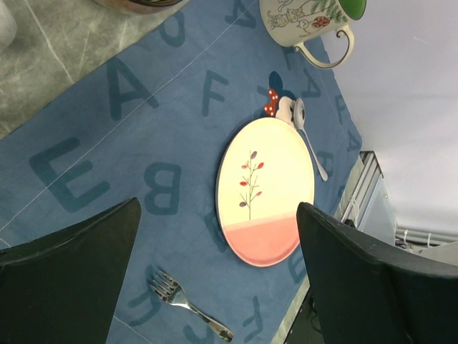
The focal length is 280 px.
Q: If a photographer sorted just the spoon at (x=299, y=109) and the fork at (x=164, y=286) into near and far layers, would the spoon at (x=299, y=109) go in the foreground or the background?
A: the background
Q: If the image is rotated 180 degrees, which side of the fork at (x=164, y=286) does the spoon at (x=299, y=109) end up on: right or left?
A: left
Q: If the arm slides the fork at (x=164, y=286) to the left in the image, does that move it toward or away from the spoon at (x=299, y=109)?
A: away from
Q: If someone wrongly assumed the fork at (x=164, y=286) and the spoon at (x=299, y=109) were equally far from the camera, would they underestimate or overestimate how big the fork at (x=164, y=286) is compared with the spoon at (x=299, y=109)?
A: overestimate
